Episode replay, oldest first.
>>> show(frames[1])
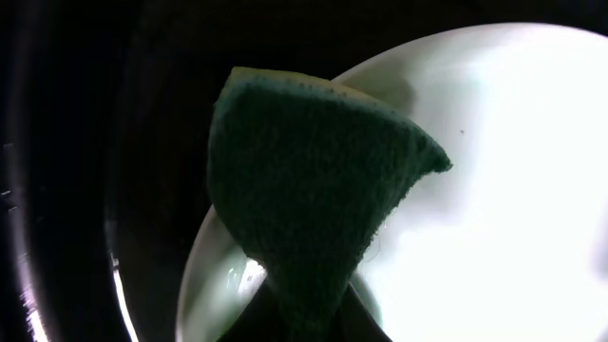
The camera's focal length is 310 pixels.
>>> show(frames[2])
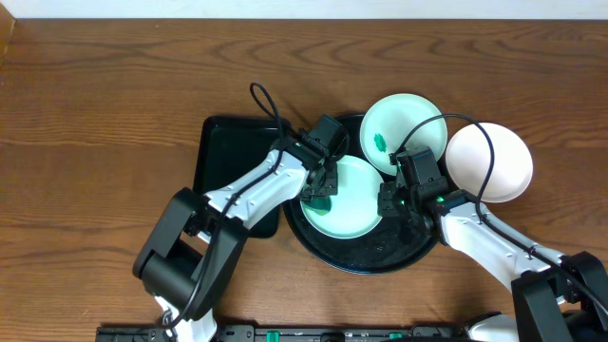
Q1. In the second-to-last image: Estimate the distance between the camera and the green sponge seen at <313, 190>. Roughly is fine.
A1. Approximately 7 centimeters

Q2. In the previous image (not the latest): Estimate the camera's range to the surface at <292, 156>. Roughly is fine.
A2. Approximately 7 centimeters

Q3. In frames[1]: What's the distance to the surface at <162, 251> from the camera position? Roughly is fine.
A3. Approximately 10 centimeters

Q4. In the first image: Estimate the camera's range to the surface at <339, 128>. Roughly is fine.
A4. Approximately 7 centimeters

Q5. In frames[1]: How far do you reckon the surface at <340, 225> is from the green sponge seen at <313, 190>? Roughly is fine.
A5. Approximately 1 centimeter

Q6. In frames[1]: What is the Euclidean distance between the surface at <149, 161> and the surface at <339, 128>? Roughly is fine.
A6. Approximately 6 centimeters

